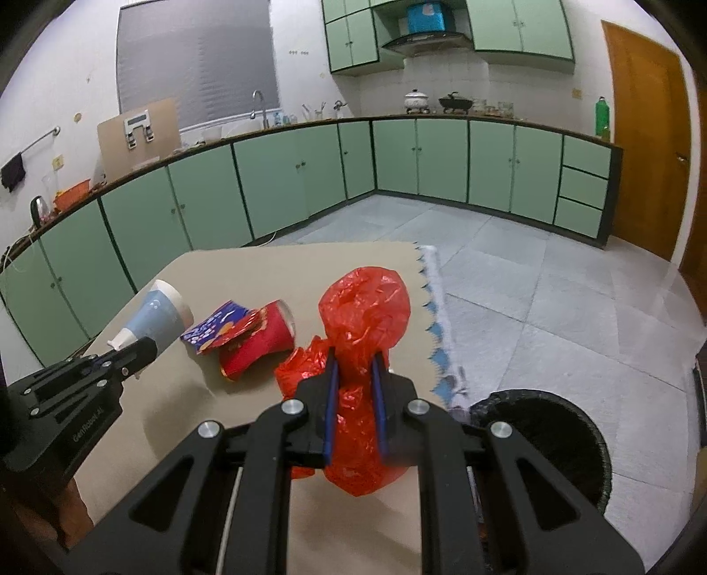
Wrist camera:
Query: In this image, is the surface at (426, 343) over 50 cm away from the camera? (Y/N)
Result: N
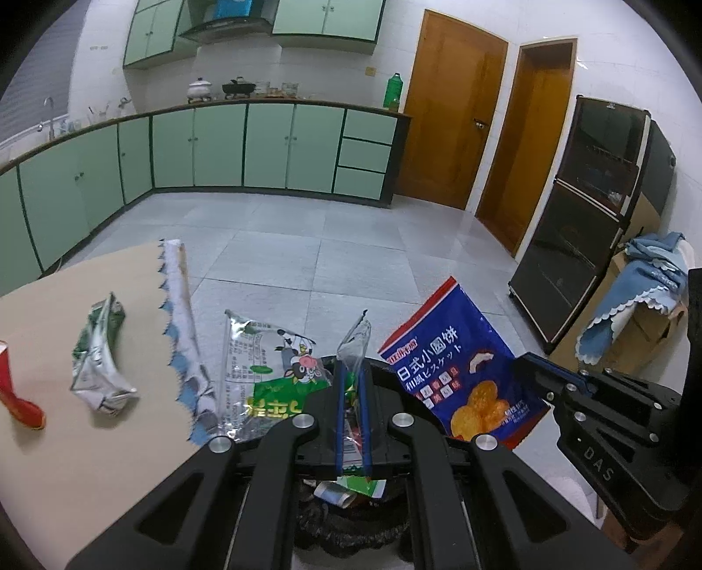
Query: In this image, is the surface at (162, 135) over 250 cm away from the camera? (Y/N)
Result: N
